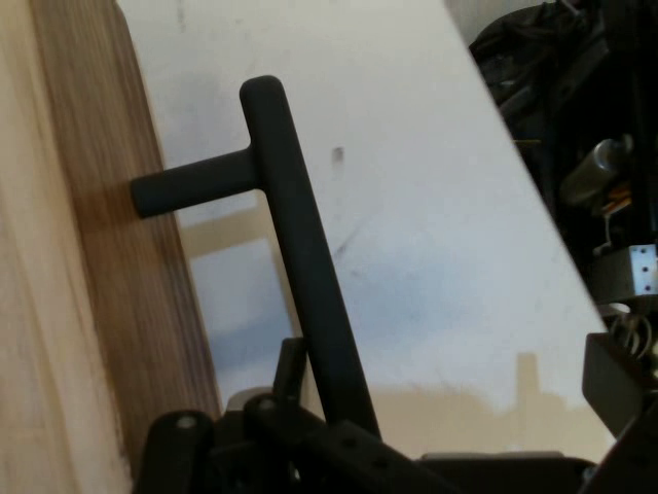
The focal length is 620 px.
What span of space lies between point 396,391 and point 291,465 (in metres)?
0.14

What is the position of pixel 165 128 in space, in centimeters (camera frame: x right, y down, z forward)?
(-7.2, -5.1, 27.1)

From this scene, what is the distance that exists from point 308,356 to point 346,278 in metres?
0.09

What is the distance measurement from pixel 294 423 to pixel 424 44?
20.1 cm

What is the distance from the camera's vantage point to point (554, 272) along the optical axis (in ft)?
0.84

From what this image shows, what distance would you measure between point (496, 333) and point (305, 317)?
4.19 inches

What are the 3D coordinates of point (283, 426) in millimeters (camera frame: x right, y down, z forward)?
(-9, 35, 122)

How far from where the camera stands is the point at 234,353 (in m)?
0.26

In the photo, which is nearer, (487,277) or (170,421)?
(170,421)

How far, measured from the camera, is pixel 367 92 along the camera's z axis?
0.890ft

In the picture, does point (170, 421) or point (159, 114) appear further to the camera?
point (159, 114)

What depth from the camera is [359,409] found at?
17.4cm

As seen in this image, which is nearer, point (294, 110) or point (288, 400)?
point (288, 400)

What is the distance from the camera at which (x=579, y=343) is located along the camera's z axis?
0.25 metres

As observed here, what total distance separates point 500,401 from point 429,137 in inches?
4.45

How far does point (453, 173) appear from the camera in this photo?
26.4 centimetres

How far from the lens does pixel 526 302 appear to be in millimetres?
255

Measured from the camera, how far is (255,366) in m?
0.25

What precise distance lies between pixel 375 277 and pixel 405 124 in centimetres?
6.8

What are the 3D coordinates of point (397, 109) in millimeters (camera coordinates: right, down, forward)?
(29, -59, 270)

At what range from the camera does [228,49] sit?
276mm
